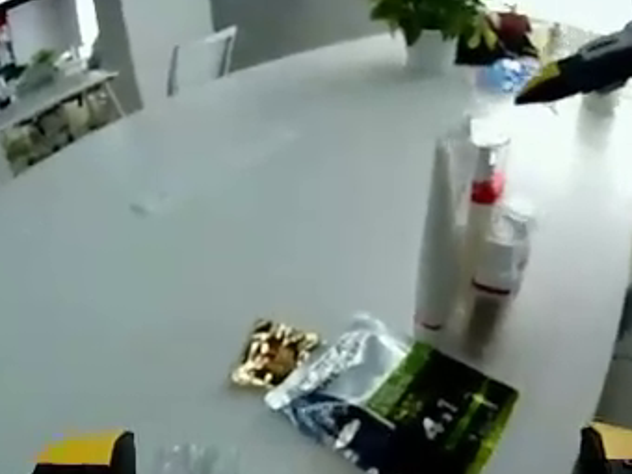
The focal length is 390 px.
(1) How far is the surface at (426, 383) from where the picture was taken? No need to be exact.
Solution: About 27 centimetres from the camera.
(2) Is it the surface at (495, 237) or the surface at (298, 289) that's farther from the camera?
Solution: It would be the surface at (298, 289).
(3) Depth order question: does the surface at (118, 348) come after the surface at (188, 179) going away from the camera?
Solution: no
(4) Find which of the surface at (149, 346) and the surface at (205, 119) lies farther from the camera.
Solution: It would be the surface at (205, 119).
